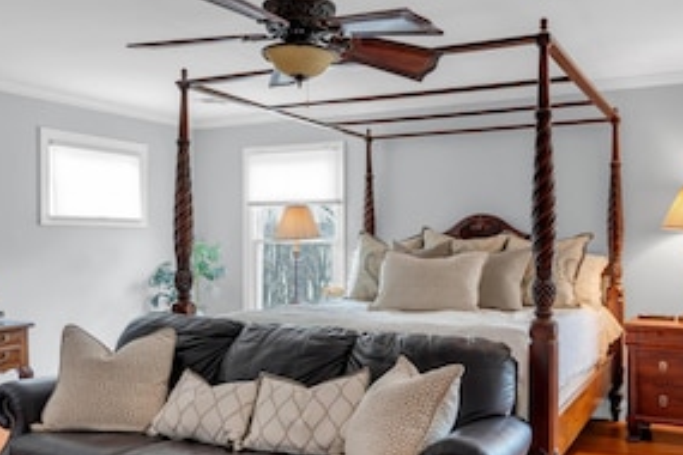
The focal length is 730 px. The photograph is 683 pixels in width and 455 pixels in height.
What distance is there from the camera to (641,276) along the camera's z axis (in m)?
5.08

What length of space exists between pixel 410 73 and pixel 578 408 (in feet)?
6.67

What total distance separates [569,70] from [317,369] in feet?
6.09

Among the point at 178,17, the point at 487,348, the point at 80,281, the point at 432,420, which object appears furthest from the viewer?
the point at 80,281

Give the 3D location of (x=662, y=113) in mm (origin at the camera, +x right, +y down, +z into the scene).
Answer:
(2302, -809, 5002)

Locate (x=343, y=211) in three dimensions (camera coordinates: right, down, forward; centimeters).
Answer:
(5, -13, 632)

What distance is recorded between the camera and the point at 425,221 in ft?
19.3

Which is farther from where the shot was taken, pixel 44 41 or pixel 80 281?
pixel 80 281

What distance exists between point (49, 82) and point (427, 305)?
331 cm

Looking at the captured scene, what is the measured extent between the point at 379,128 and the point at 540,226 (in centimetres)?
304

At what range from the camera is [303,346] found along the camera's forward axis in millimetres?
3192

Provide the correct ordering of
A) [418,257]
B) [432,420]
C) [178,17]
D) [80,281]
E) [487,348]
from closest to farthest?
[432,420]
[487,348]
[178,17]
[418,257]
[80,281]

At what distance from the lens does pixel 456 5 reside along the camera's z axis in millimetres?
3674

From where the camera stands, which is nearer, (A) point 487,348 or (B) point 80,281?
(A) point 487,348

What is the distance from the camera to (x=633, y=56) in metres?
4.57

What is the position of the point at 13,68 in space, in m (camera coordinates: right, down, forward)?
(-2.21, -1.08, 5.20)

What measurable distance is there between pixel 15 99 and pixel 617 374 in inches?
191

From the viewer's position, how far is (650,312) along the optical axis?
16.5 ft

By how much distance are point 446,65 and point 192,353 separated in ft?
8.46

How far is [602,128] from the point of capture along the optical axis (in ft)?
17.2

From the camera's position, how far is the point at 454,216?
5.74 meters

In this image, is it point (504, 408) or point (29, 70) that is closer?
point (504, 408)

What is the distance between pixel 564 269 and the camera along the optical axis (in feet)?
15.1
